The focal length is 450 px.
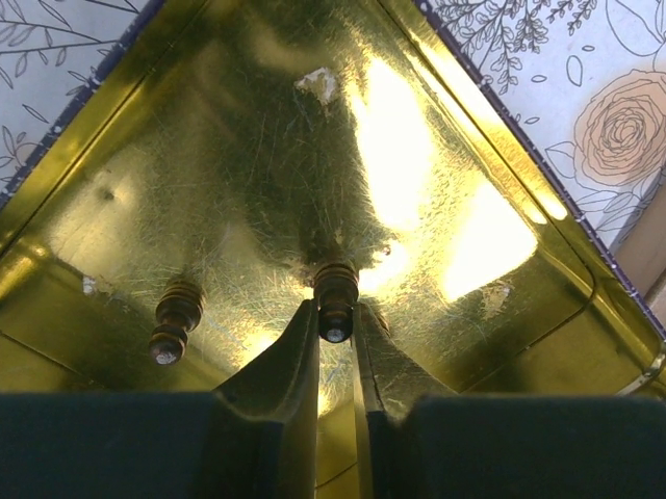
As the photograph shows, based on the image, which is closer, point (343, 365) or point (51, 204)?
point (51, 204)

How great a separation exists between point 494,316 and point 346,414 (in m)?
0.078

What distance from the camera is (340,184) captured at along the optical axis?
143 millimetres

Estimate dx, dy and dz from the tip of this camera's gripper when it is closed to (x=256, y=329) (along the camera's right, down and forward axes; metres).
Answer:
(-0.031, 0.010, 0.021)

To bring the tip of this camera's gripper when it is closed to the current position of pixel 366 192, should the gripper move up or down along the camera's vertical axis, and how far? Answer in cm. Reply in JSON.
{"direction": "up", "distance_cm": 3.9}

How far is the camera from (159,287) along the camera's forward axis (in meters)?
0.158

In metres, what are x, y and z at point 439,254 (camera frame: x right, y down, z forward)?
(0.038, 0.002, 0.159)

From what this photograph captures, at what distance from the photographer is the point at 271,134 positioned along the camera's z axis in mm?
134

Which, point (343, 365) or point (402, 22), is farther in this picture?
point (343, 365)

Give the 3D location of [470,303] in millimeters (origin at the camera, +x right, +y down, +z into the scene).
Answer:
(53, 21, 170)

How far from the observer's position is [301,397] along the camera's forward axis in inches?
2.95

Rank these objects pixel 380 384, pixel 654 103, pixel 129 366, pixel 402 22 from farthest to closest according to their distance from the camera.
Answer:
pixel 129 366 > pixel 654 103 > pixel 402 22 > pixel 380 384

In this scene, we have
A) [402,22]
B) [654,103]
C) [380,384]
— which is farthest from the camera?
[654,103]

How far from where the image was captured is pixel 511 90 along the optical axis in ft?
0.449

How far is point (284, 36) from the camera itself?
0.121m

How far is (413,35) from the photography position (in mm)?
122

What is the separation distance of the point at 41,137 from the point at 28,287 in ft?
0.175

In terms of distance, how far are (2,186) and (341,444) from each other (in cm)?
16.7

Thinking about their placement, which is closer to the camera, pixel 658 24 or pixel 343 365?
pixel 658 24

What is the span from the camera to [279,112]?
0.131 m

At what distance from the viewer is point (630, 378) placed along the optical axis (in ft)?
0.470

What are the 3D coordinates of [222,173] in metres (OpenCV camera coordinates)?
(-0.034, -0.024, 0.139)

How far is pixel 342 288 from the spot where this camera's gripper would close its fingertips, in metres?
0.007

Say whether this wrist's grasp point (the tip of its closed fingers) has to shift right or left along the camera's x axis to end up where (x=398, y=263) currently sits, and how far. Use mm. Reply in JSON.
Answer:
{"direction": "right", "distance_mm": 21}

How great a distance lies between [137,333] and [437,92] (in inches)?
5.27

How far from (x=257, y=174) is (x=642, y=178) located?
0.133 meters

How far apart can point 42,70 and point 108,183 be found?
35mm
